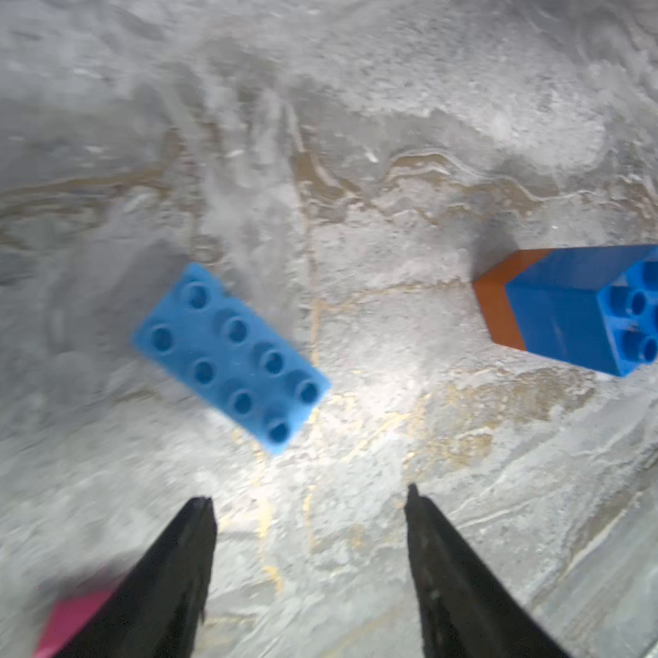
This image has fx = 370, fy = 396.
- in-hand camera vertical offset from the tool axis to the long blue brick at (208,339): Up: 2.8 cm.
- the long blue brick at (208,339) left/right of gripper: Left.
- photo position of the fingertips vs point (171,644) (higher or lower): Higher.
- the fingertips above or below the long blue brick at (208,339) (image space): Below.
